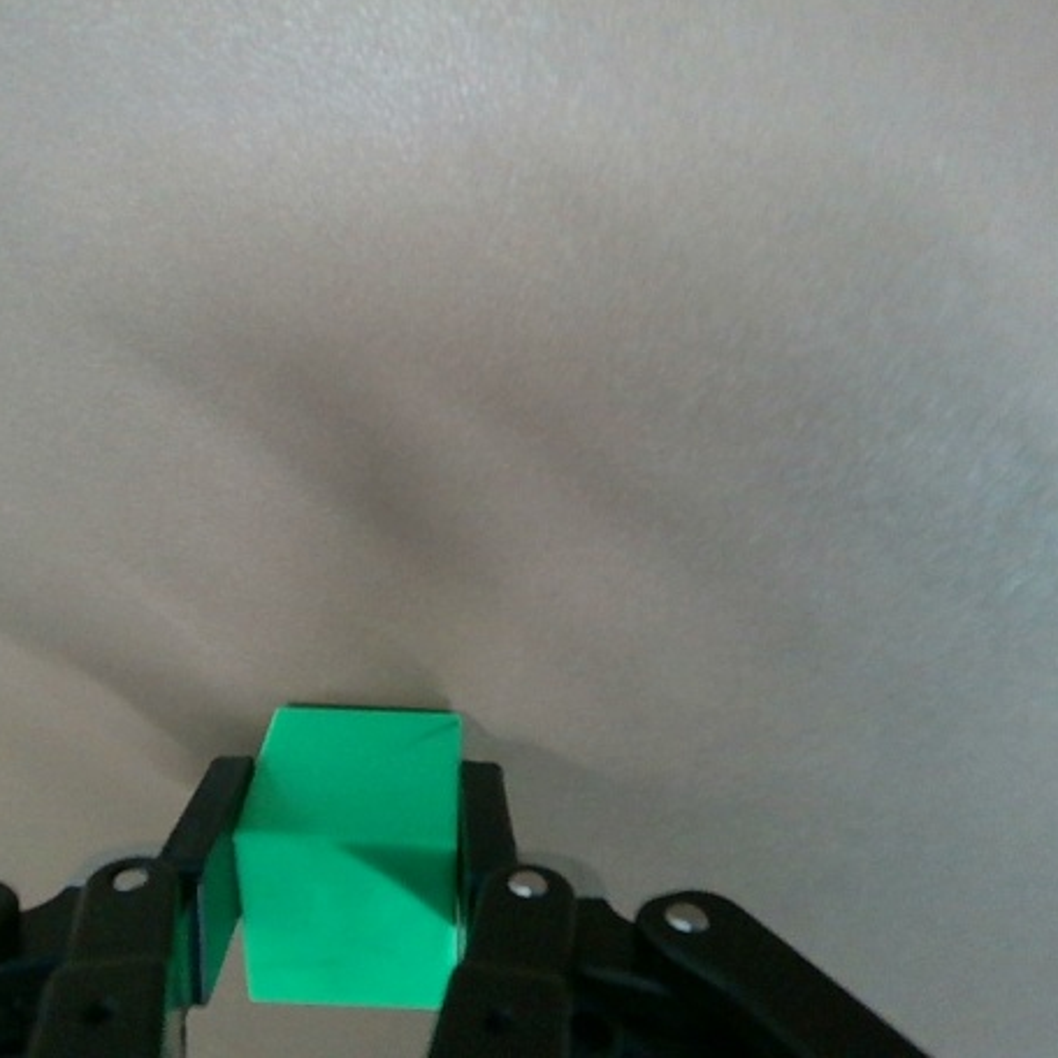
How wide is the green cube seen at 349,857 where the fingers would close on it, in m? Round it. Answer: 0.03
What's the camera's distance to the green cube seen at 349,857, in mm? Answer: 128
